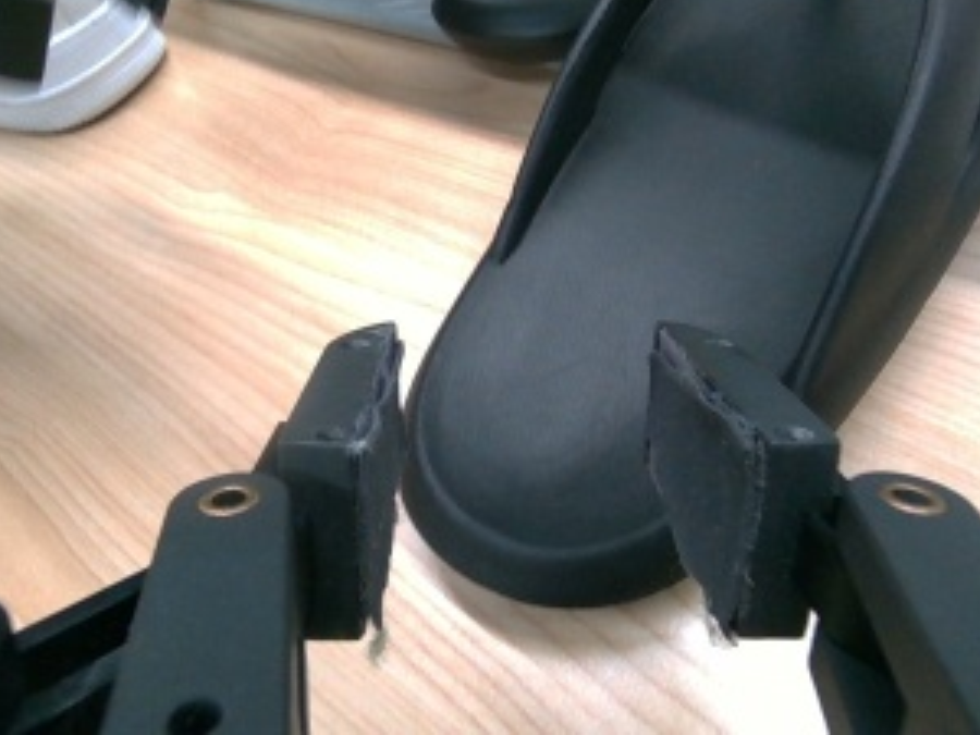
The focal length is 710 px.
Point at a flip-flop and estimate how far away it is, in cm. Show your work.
Location: (785, 115)
Edges: (537, 136), (903, 331)
Size in pixels = √((903 − 537)² + (331 − 136)²) = 415 px
Physical size ≈ 10.4 cm
Distance from the camera = focal length × physical size ÷ size in pixels = 710 × 10.4 ÷ 415 = 17.8 cm
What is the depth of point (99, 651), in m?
0.063
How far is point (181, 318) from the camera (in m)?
0.241
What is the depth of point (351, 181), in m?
0.264
